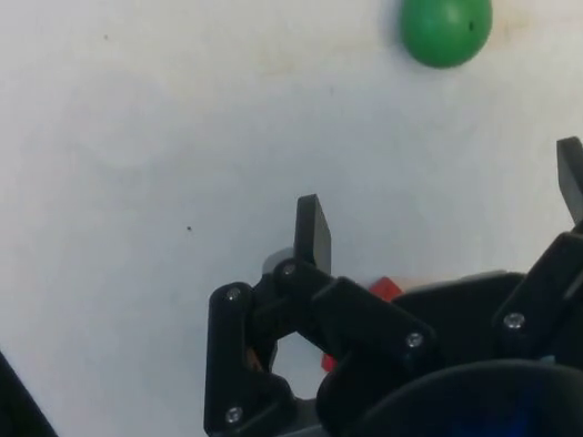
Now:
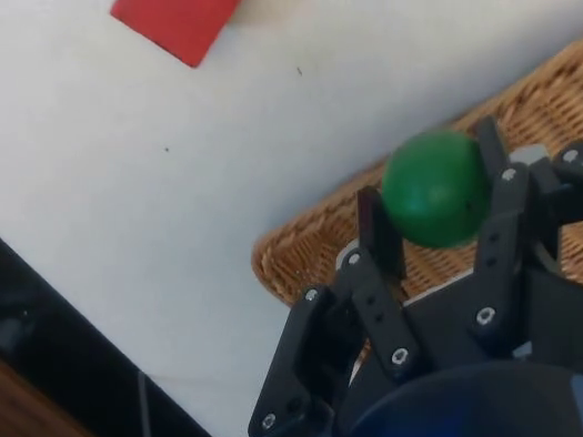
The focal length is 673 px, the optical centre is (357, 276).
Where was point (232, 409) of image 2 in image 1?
out of view
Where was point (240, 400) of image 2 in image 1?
out of view
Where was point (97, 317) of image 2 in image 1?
out of view
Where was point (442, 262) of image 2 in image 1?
out of view
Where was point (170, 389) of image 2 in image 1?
out of view
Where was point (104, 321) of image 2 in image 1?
out of view
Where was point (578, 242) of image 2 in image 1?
out of view
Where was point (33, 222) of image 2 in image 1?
out of view
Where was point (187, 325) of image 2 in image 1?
out of view
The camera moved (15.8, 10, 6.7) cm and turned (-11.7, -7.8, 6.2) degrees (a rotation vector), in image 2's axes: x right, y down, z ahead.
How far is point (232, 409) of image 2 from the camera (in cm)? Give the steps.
Match in image 1: out of view, so can't triangulate
Depth by eye ≈ 68.7 cm
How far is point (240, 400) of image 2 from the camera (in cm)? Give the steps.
Match in image 1: out of view, so can't triangulate
Depth by eye ≈ 67.4 cm
